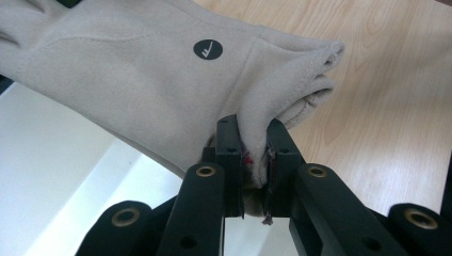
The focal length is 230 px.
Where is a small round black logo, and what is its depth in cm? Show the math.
Location: (208, 48)
Opposite edges: (193, 49), (222, 49)
Apparent size = 222 - 193 = 29 px
Actual size ≈ 1.7 cm
Depth = focal length * actual size / apparent size = 230 * 1.7 / 29 = 13.5 cm
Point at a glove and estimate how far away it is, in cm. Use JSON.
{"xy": [198, 70], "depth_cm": 12.7}
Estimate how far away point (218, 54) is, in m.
0.137
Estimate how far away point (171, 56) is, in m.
0.134
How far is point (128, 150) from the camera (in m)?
0.327
